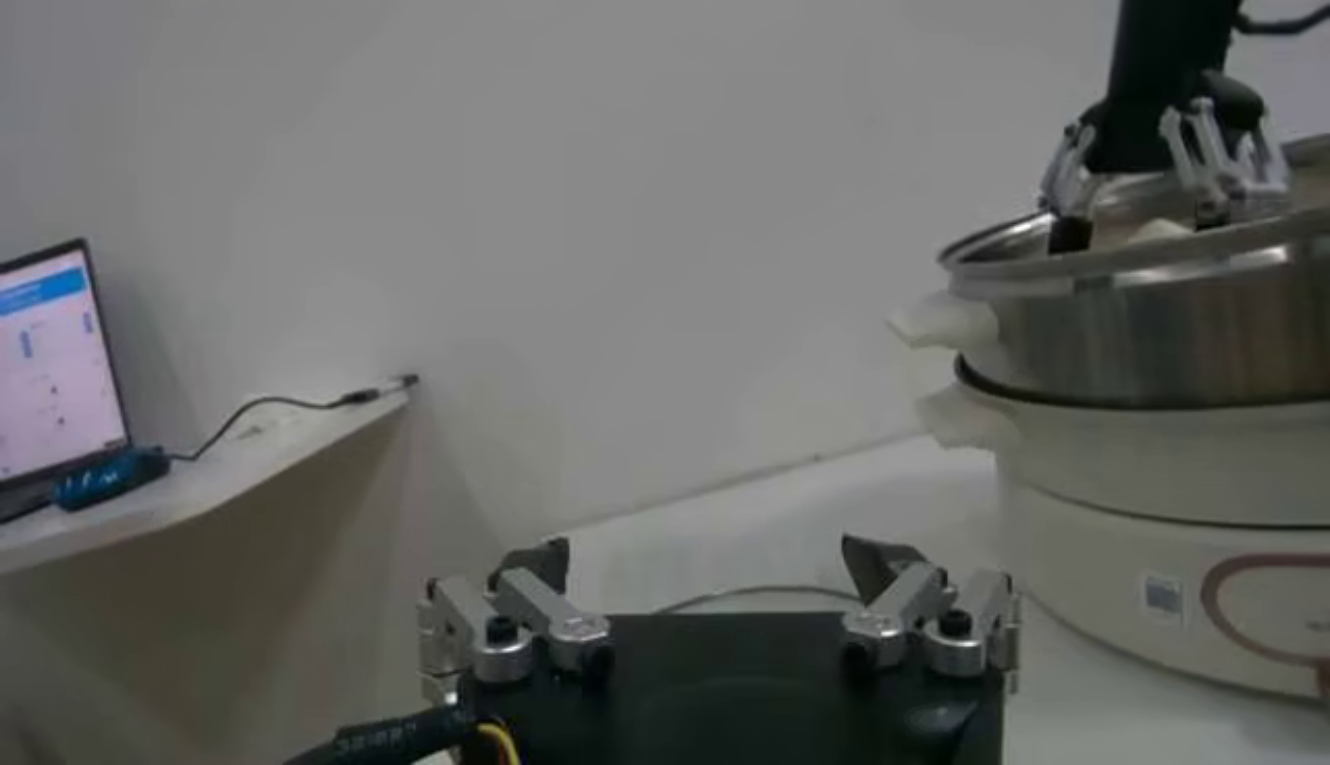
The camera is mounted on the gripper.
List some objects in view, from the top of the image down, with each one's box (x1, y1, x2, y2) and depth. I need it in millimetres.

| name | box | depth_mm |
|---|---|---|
| white electric steamer pot | [889, 137, 1330, 701] | 289 |
| laptop | [0, 239, 129, 522] | 738 |

